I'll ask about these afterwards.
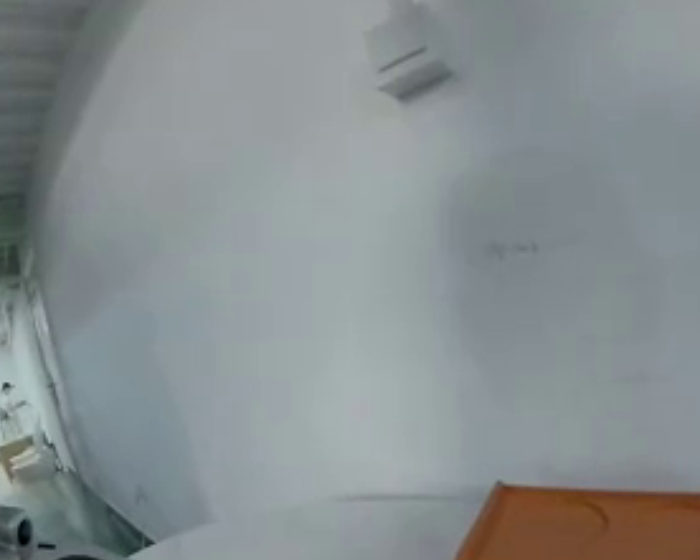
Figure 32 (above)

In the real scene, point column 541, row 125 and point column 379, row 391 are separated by 39.9 cm, point to point.
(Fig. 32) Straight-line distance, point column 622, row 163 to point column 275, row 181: 50.4 cm.
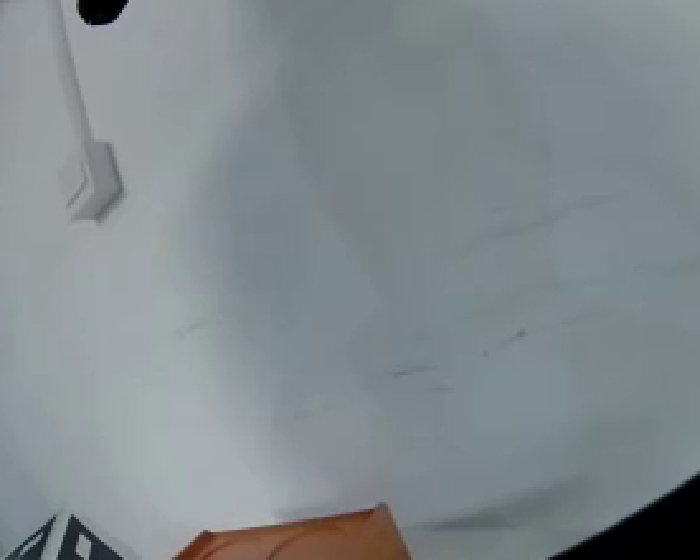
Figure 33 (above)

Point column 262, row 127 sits 40.9 cm from the camera.
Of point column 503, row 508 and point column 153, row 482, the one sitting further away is point column 153, row 482.
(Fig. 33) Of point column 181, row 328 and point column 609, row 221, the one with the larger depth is point column 181, row 328.
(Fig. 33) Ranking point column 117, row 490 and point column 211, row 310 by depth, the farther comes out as point column 117, row 490.
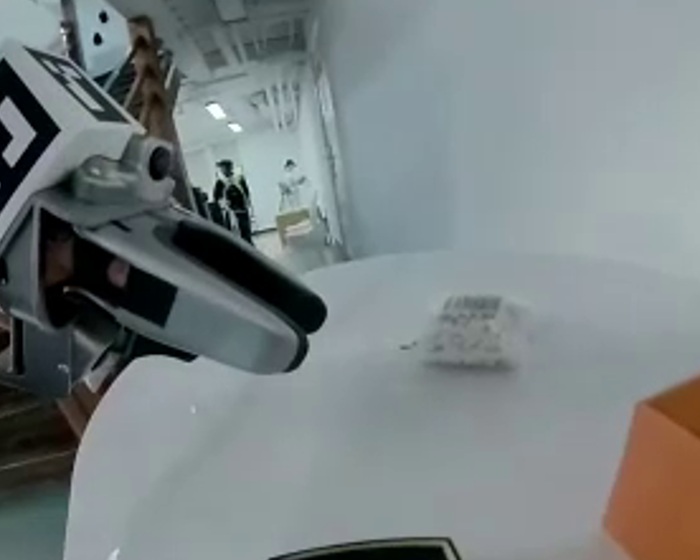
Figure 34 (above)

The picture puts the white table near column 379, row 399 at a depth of 22.6 cm.
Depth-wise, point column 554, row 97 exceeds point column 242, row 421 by 37.5 cm.
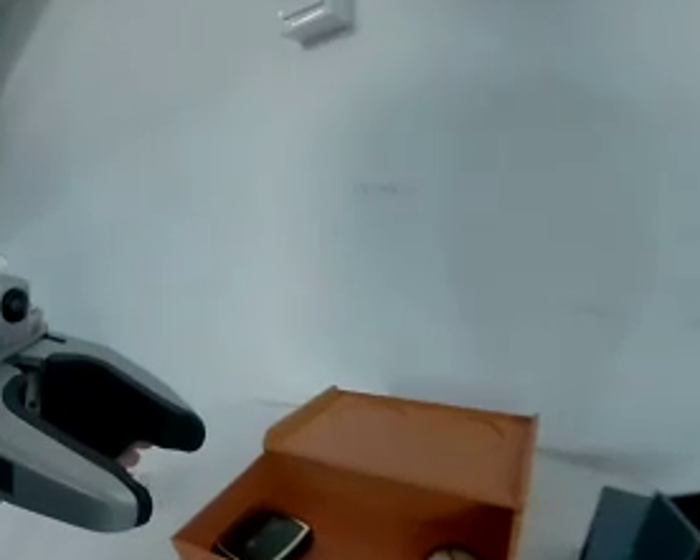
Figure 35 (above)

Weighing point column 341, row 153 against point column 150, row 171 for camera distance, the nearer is point column 341, row 153.
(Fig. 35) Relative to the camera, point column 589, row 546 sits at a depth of 17.5 cm.
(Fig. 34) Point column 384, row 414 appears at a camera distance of 21.0 cm.
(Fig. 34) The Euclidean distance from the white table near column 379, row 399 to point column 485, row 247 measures 83.3 cm.
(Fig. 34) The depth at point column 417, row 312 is 35.3 cm.
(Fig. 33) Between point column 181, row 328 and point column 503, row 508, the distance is 44.2 cm.
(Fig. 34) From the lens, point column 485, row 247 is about 97.7 cm away.
